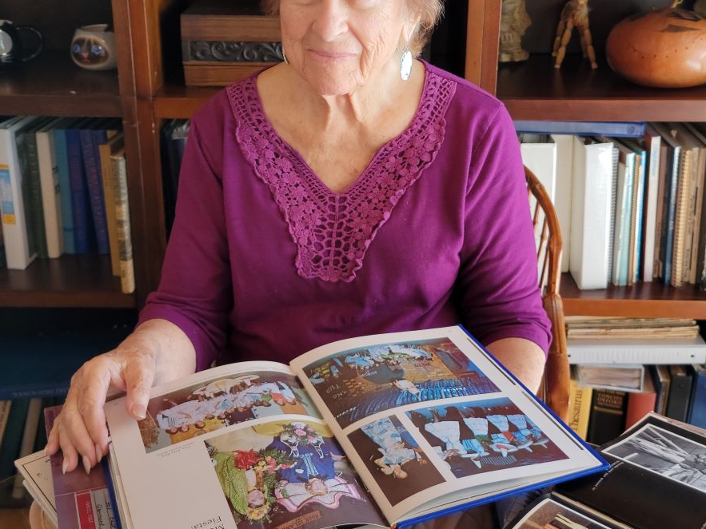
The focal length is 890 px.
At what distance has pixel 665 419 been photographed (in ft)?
3.34

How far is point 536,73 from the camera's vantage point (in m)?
1.75

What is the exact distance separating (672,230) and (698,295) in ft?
0.45

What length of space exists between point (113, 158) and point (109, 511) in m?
0.99

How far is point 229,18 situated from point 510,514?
3.38ft

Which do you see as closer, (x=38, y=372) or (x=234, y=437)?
(x=234, y=437)

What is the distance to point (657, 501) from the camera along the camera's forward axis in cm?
86

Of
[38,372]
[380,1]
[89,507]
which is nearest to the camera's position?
[89,507]

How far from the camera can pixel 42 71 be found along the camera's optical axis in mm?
1767

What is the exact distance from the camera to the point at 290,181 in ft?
4.27

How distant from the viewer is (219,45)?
5.23 feet

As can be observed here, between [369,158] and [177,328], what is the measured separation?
38 centimetres

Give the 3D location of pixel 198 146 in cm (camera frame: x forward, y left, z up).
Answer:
(134, 23, 18)

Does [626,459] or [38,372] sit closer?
[626,459]

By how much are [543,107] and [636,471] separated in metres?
0.84

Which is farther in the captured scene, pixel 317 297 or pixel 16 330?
pixel 16 330

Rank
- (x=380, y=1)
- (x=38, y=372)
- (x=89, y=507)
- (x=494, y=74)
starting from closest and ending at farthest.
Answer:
(x=89, y=507) < (x=380, y=1) < (x=494, y=74) < (x=38, y=372)

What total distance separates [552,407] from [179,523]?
2.48 feet

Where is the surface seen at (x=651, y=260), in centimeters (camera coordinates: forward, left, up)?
(177, -60, 1)

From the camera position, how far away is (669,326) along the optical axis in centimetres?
182

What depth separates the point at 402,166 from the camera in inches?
50.8

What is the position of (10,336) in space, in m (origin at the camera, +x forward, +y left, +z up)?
(2.12, 0.81, -0.17)

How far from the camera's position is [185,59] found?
63.4 inches
